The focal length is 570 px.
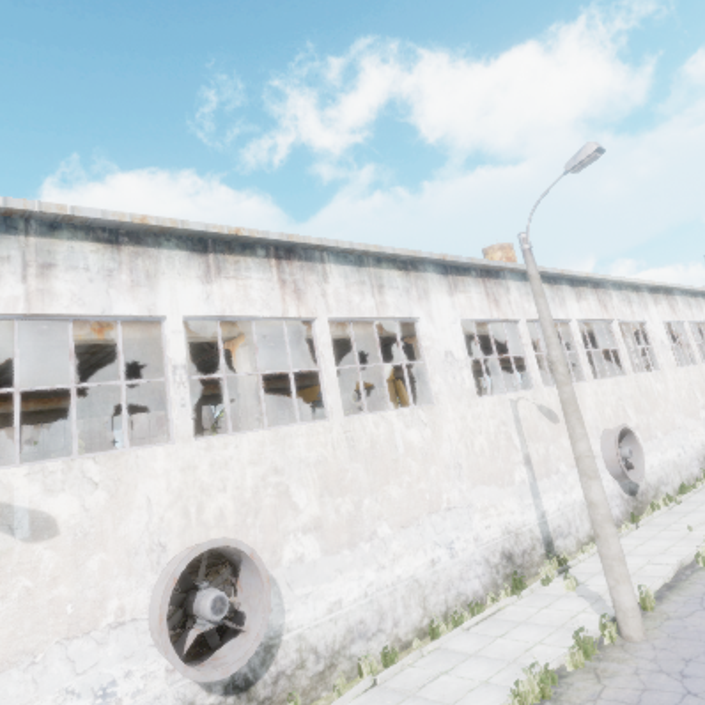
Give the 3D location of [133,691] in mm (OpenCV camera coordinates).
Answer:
(-3658, 5555, 10357)

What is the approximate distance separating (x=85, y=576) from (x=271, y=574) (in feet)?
12.3

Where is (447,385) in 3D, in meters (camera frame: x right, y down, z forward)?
(2.89, 0.90, 17.65)

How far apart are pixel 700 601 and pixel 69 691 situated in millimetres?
13085

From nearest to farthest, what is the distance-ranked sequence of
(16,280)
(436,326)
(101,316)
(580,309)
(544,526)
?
(16,280) → (101,316) → (436,326) → (544,526) → (580,309)

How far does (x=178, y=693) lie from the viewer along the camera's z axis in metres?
10.8

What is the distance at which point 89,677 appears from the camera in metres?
9.95

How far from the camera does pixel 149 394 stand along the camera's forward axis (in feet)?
89.4

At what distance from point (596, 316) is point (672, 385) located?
7.22 m

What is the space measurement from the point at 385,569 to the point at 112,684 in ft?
21.1

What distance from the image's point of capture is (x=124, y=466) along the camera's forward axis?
35.7 ft

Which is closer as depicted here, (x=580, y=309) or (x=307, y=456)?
(x=307, y=456)

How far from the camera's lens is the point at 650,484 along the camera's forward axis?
82.1 feet

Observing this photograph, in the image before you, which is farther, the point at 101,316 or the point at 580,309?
the point at 580,309

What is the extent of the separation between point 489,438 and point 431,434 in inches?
108

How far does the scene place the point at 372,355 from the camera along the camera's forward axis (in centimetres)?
3660

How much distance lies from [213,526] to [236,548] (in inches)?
31.5

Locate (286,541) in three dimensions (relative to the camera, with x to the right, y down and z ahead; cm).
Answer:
(-143, 394, 1285)

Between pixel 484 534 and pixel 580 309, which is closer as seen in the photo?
pixel 484 534

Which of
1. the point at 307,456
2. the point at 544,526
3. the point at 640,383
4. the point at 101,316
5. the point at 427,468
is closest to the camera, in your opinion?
the point at 101,316

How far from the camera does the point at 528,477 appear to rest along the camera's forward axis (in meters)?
19.3

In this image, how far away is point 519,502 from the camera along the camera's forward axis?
61.3 feet

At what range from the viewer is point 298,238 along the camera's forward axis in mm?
14351
